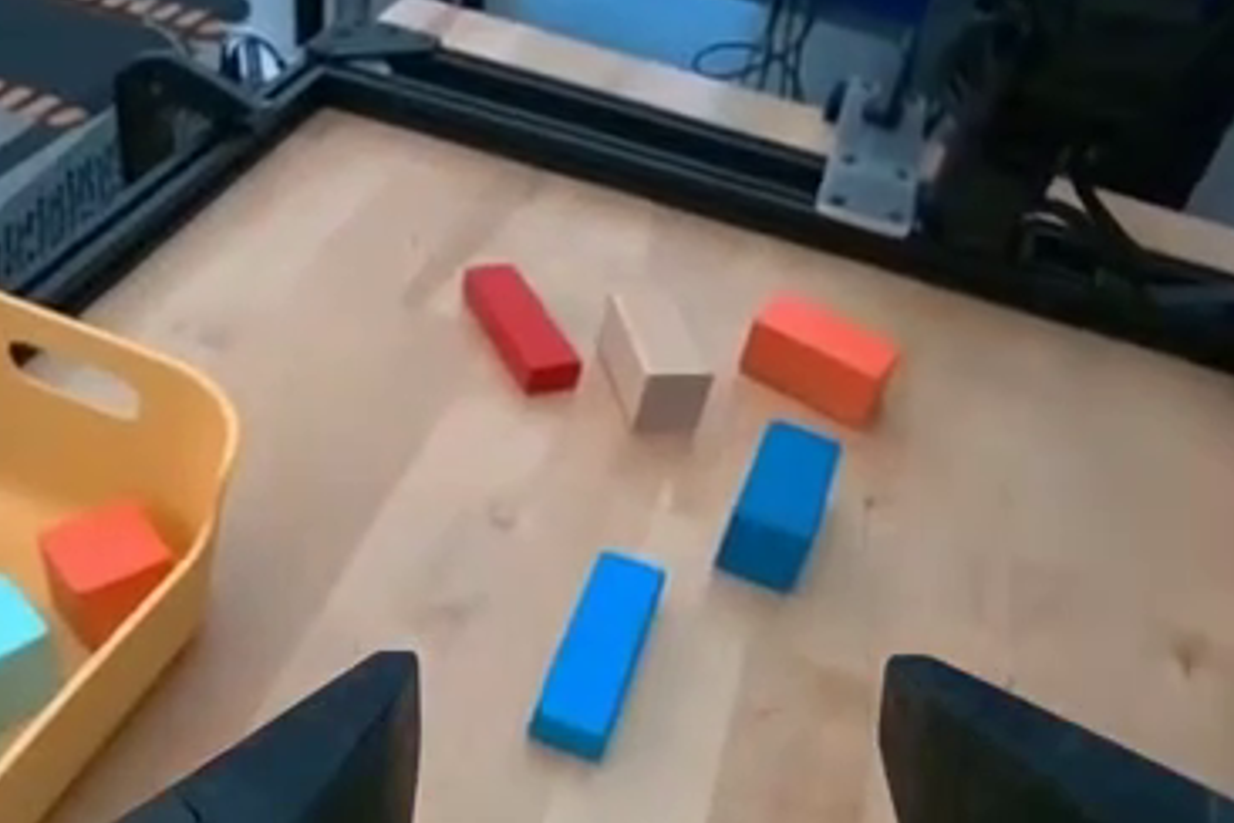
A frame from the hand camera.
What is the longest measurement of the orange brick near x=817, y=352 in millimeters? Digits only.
64
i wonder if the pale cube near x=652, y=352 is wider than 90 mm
no
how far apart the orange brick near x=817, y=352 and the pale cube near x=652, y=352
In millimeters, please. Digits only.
76
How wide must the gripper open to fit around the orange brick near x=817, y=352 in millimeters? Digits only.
42
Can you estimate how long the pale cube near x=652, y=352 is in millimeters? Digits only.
70
